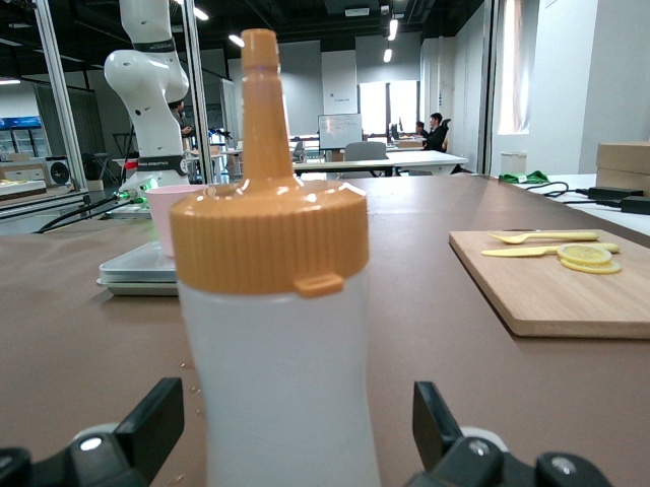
Determine if the end effector, advanced 10cm along its pointing direction, would still be short of the pink cup near (164, 197). True or false?

True.

can u tell if the pink cup near (164, 197) is left or right of gripper

left

What lateral and vertical jog brings the TCP onto the line toward the bottle near (271, 246), in cm?

0.2 to the left and 6.8 up

As the gripper's camera sees it, which way, up or down, to aim at the pink cup near (164, 197)?

up

